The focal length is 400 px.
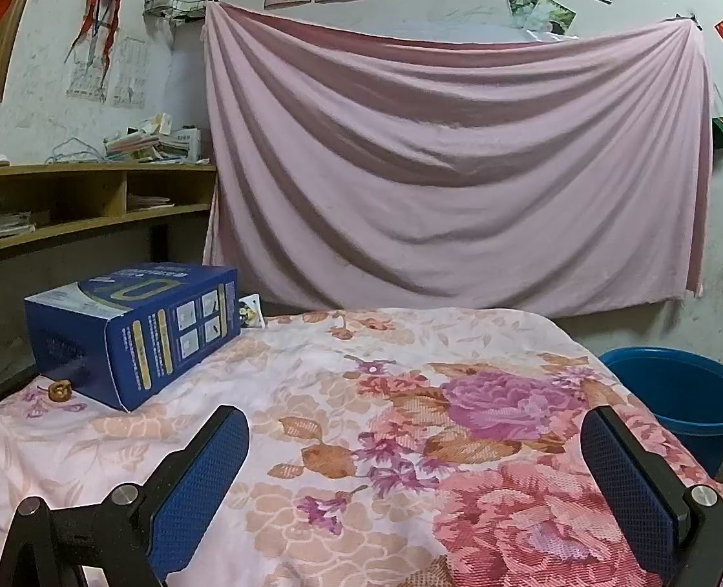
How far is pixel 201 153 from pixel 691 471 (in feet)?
4.86

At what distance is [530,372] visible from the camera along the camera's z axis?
34.9 cm

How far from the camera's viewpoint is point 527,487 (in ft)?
0.61

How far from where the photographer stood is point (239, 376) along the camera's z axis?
1.041 ft

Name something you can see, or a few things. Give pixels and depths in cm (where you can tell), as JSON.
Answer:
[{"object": "small brown scrap", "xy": [61, 392]}, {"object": "small packet", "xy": [250, 310], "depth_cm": 45.1}, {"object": "blue carton", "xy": [134, 329], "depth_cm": 25.3}]

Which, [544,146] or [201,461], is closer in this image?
[201,461]

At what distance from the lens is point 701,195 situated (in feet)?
3.21

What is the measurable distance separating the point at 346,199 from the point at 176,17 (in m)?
1.08

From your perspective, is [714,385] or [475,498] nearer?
[475,498]

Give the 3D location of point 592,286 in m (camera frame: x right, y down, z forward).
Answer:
(0.760, -0.025, 1.155)

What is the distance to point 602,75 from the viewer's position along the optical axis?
3.295ft

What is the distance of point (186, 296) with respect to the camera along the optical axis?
0.32 metres

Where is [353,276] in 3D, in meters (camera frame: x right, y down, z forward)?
(-0.025, -0.053, 1.264)

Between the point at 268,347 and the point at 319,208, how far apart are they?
35.37 inches

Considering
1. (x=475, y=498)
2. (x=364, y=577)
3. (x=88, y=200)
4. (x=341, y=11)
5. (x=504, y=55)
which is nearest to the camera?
(x=364, y=577)

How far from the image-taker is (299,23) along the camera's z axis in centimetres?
111.8

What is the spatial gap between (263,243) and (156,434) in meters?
1.09

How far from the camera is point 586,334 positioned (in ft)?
4.16
